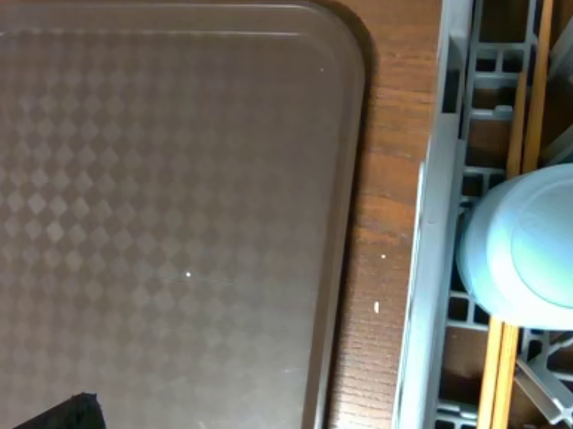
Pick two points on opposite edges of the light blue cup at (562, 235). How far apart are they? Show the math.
Actual span ≈ 5.6 cm
Edge pixels: (562, 165), (562, 328)
Span in the image = 328 − 165 = 163 px
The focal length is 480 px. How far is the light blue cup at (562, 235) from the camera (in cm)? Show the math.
Depth = focal length × actual span ÷ span in the image = 480 × 5.6 ÷ 163 = 16.5 cm
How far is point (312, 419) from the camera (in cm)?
28.3
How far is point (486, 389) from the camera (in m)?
0.24
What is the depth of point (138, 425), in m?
0.31
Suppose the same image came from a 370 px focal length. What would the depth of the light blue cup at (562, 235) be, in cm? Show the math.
Depth = focal length × actual span ÷ span in the image = 370 × 5.6 ÷ 163 = 12.7 cm
